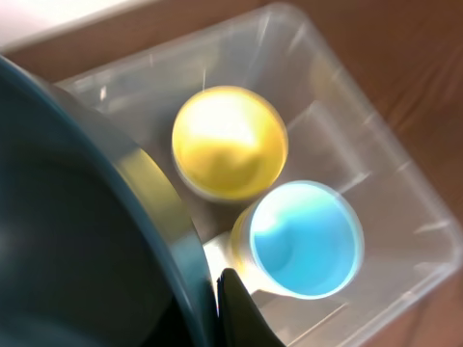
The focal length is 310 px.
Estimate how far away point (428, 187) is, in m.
0.421
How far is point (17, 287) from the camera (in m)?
0.143
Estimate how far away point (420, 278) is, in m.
0.252
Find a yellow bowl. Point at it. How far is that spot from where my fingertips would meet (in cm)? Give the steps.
Where the fingertips would meet: at (200, 284), depth ~ 9.5 cm
Yellow bowl: at (229, 130), depth ~ 36.8 cm
Ahead = object depth - fingertip depth = 36.8 - 9.5 = 27.3 cm
Right of the fingertips ~ 3.0 cm
Down from the fingertips ~ -8.4 cm
Total distance = sqrt(ahead**2 + right**2 + down**2) = sqrt(27.3**2 + 3.0**2 + (-8.4)**2) = 28.7 cm
